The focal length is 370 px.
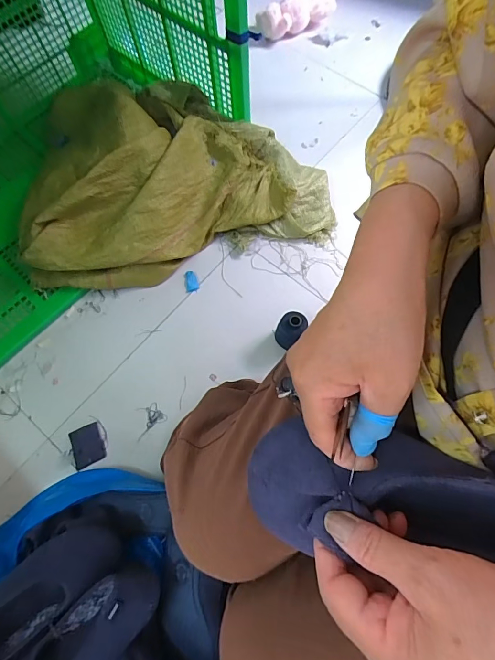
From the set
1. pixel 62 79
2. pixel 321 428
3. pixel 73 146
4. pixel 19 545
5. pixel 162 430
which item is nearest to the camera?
pixel 321 428

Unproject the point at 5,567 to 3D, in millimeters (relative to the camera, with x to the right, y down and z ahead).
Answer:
(-384, 376, 589)

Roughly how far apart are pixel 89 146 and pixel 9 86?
308 mm

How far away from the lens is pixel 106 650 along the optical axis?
50.1 centimetres

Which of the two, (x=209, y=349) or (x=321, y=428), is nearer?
(x=321, y=428)

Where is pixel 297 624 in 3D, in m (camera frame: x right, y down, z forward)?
(0.036, 0.208, 0.261)

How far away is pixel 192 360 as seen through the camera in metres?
0.810

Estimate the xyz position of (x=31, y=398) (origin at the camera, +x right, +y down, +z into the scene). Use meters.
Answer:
(-0.465, 0.147, 0.799)

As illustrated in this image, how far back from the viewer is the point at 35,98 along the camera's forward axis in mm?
1021

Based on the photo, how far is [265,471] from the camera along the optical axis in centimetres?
25.7

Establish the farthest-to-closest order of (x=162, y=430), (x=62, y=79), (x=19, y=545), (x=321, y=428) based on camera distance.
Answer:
1. (x=62, y=79)
2. (x=162, y=430)
3. (x=19, y=545)
4. (x=321, y=428)

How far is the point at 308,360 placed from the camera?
8.36 inches

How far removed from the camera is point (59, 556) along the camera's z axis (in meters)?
0.559

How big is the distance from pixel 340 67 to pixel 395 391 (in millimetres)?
1253

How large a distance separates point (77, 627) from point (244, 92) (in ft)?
3.618

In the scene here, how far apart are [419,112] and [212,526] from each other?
12.66 inches

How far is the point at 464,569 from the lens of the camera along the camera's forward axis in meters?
0.179

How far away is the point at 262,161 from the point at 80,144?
17.77 inches

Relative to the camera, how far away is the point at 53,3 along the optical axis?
919 mm

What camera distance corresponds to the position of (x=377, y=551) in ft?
0.655

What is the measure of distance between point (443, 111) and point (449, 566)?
10.21 inches

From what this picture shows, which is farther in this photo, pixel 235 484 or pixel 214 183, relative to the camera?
pixel 214 183

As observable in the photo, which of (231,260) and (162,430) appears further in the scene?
(231,260)
